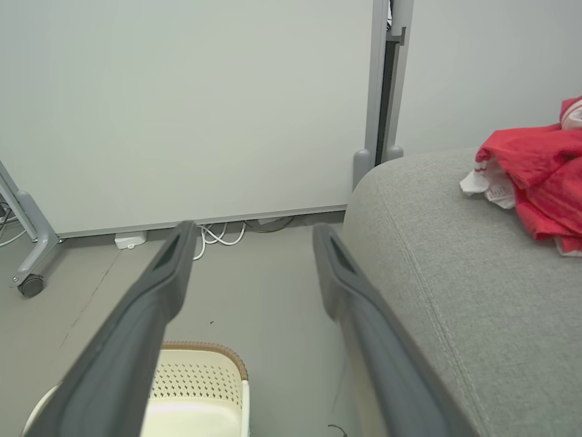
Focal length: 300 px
Question: I'd like the distance from the camera to pixel (x=480, y=184).
Answer: 13.6 inches.

Question: In this image, which is closer: pixel (x=353, y=147) or pixel (x=152, y=97)?
Answer: Pixel (x=152, y=97).

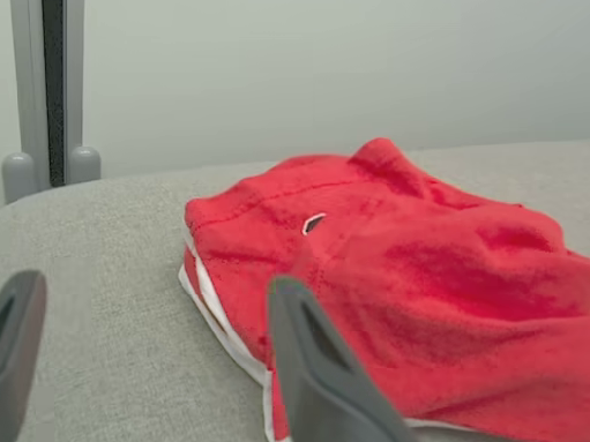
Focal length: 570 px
Question: I'd like the distance from the camera to pixel (x=161, y=214).
Answer: 14.4 inches.

Question: In this image, which is closer: pixel (x=315, y=327) or pixel (x=219, y=252)?
Answer: Pixel (x=315, y=327).

